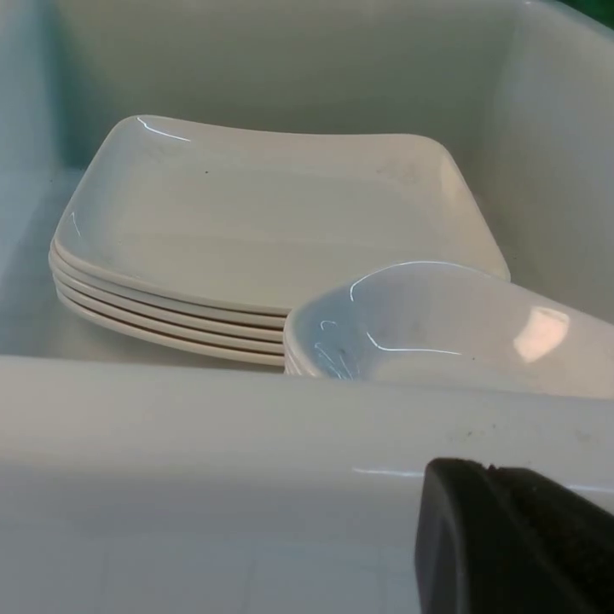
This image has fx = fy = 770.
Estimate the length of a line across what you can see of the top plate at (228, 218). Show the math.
Real size: about 22.7 cm
Edge pixels: (68, 205), (490, 235)
Size in the image = sqrt((490 - 68)^2 + (235 - 205)^2) = 423 px
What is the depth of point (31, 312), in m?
0.43
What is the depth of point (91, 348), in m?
0.40
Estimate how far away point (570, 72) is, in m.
0.47
